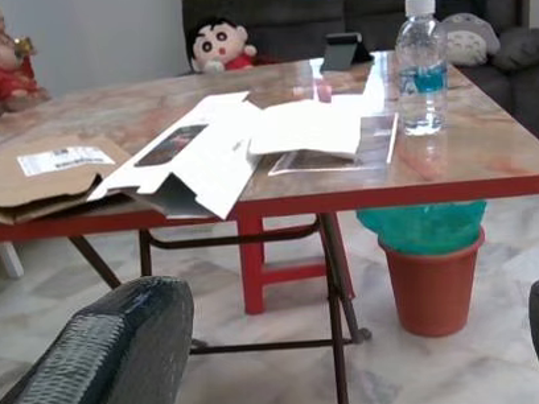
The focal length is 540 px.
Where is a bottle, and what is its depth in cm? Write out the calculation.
Pixel: (420, 42)
Edges: (398, 65), (445, 65)
Size in pixels = 445 - 398 = 47 px
Physical size ≈ 5.0 cm
Depth = focal length × physical size / size in pixels = 540 × 5.0 / 47 = 57.4 cm
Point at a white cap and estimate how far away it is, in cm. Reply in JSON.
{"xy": [418, 4], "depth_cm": 53.8}
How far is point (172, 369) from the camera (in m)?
0.090
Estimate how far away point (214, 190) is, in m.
0.440
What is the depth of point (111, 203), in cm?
49.4
